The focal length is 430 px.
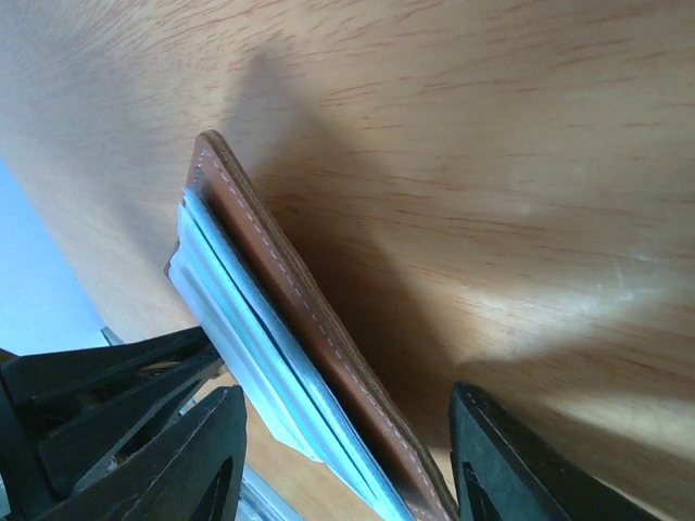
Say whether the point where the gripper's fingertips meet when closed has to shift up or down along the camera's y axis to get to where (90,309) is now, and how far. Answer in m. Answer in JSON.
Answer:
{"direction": "down", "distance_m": 0.054}

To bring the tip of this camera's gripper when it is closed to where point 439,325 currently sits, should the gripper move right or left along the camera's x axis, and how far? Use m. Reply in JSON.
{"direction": "right", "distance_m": 0.019}

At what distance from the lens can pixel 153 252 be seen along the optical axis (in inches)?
8.96

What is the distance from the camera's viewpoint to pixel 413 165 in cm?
7.3

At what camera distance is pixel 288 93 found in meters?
0.09

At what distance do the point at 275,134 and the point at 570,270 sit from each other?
0.219 feet

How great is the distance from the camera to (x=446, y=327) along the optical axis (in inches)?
3.47

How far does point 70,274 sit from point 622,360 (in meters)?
0.78

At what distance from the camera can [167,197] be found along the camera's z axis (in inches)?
6.66

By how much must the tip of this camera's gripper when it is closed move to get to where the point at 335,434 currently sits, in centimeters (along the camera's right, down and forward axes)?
(-0.3, 0.8, 0.4)

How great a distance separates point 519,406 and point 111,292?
0.43m

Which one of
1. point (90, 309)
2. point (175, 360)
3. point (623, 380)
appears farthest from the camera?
point (90, 309)

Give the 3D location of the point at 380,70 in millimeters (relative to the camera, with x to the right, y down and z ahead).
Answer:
(6, -30, 68)

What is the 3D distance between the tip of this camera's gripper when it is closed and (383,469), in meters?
0.02

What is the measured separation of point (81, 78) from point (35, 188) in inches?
13.98

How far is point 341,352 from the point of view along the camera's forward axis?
8.5 centimetres

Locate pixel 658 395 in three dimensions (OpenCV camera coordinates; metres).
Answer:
(0.046, 0.020, 0.062)

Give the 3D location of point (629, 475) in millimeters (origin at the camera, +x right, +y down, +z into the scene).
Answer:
(50, 38, 74)

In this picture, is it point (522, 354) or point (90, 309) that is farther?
point (90, 309)

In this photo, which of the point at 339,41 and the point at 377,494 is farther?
the point at 377,494

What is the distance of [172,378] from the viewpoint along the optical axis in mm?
184

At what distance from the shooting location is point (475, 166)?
65mm

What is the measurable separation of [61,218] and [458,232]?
46.6cm

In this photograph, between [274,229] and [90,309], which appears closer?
[274,229]

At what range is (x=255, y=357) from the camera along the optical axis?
114 mm

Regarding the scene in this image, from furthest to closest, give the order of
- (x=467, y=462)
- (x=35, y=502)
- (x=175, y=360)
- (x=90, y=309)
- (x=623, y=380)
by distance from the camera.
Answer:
(x=90, y=309)
(x=175, y=360)
(x=35, y=502)
(x=467, y=462)
(x=623, y=380)
